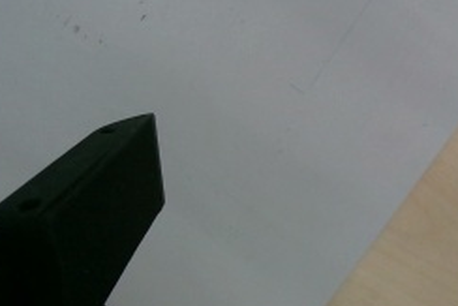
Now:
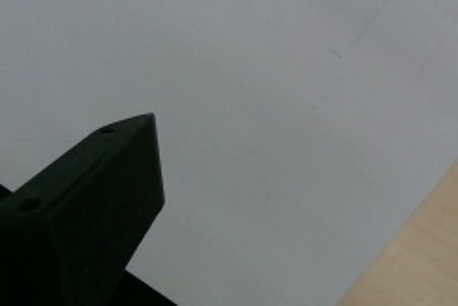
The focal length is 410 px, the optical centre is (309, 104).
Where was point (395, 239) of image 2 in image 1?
[362, 264]
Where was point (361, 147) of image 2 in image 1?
[325, 176]
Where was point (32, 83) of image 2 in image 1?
[16, 125]
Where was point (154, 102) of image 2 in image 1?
hidden
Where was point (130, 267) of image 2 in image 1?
[110, 299]
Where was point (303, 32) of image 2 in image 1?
[268, 71]
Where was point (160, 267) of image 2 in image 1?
[135, 300]
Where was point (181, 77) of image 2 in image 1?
[155, 116]
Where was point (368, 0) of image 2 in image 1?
[327, 41]
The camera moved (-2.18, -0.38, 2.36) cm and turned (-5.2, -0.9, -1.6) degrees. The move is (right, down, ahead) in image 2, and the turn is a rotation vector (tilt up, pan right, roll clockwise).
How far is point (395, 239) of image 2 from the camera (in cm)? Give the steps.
Same point in image 1: (362, 264)
Lens distortion: small
With the camera's turn undone = (362, 264) rotated by (5.2, 0.9, 1.6) degrees = (363, 224)
Shift in x = 363 - 395 = -32 px
Pixels from centre = 363 - 309 = 54 px
Depth = (focal length * move right - pixels from centre * move ahead) / shift = (410 * (-2.18) - 54 * 2.36) / (-32) = (-893.8 - 127.44) / (-32) = -1021.24 / (-32) = 31.9 cm
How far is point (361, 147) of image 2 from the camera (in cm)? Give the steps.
Same point in image 1: (325, 176)
Lens distortion: small
With the camera's turn undone = (325, 176) rotated by (5.2, 0.9, 1.6) degrees = (330, 139)
Shift in x = 330 - 361 = -31 px
Pixels from centre = 330 - 309 = 21 px
Depth = (focal length * move right - pixels from centre * move ahead) / shift = (410 * (-2.18) - 21 * 2.36) / (-31) = (-893.8 - 49.56) / (-31) = -943.36 / (-31) = 30.4 cm
